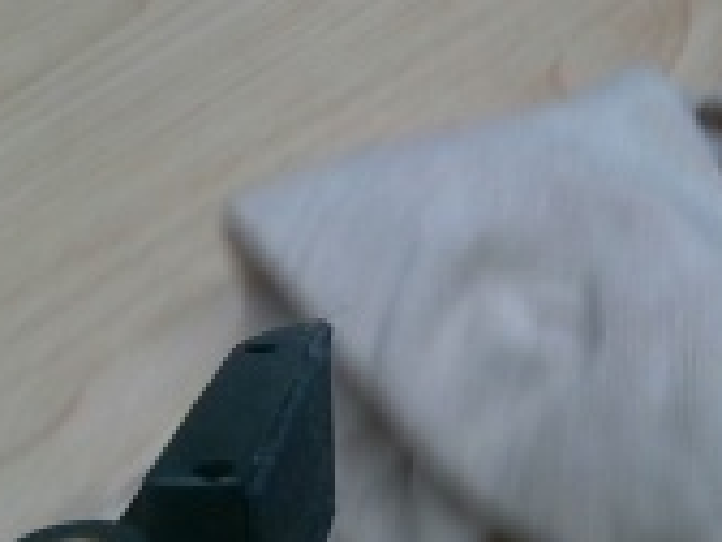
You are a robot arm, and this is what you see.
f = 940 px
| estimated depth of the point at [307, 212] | 15.8 cm |
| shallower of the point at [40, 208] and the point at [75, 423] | the point at [75, 423] |
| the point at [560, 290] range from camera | 14.3 cm |
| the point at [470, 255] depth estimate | 14.8 cm |
